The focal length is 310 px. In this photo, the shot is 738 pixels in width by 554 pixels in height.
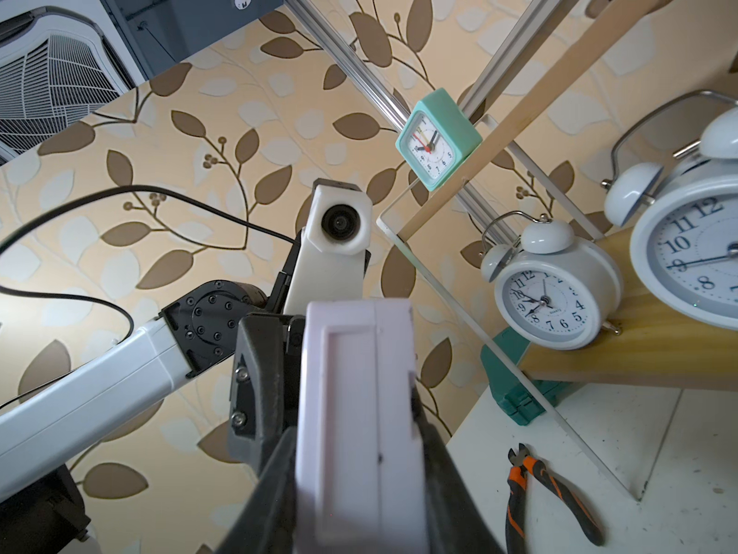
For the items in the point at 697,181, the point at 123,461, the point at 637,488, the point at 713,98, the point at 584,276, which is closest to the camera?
the point at 697,181

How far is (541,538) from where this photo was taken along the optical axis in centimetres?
34.9

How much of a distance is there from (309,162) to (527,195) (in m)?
0.480

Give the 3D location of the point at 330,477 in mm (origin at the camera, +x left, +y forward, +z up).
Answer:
(8, 66, -39)

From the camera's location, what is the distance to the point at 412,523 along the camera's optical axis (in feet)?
0.207

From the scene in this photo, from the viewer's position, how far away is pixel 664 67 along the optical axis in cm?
39.8

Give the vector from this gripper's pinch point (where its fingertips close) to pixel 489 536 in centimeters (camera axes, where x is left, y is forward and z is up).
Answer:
(-2.4, -4.2, 0.8)

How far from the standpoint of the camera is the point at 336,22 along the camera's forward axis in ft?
2.431

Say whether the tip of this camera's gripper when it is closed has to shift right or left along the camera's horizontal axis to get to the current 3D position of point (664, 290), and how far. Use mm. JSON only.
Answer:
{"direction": "right", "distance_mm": 170}

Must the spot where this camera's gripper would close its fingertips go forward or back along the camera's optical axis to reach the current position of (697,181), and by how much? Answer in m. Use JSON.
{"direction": "forward", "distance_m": 0.056}

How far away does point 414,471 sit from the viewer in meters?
0.068

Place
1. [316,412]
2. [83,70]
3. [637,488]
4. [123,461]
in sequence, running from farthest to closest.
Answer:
1. [83,70]
2. [123,461]
3. [637,488]
4. [316,412]

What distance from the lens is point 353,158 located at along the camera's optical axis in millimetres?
737

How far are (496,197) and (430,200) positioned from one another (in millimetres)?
556

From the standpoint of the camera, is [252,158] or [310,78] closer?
[252,158]

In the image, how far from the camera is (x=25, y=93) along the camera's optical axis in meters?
0.981

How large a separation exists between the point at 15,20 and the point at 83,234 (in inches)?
34.69

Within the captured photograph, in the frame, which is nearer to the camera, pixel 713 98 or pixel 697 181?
pixel 697 181

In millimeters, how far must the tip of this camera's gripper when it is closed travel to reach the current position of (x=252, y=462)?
92

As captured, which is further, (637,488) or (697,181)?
(637,488)

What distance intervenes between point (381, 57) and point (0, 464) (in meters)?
0.834

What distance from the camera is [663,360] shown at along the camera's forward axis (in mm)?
203

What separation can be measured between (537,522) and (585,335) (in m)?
0.251

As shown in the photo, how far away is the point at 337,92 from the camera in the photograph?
2.495 feet

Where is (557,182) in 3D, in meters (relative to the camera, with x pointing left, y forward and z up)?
(-0.356, 0.601, 0.168)

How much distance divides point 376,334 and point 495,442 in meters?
0.527

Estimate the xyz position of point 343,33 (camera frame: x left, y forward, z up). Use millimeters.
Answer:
(63, 743, 554)
